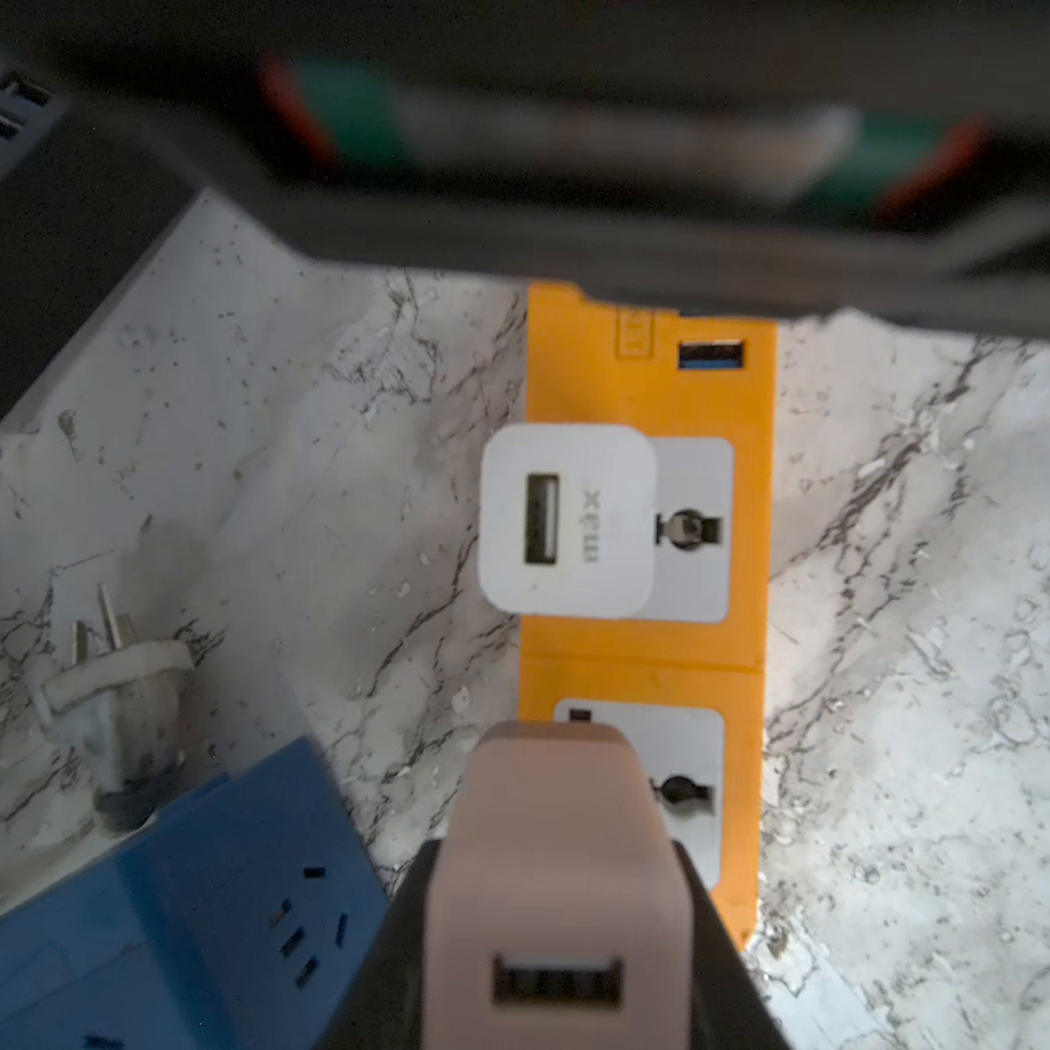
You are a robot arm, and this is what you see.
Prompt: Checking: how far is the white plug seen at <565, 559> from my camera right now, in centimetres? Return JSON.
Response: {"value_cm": 8}

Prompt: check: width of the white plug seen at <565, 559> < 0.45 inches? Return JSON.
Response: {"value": false}

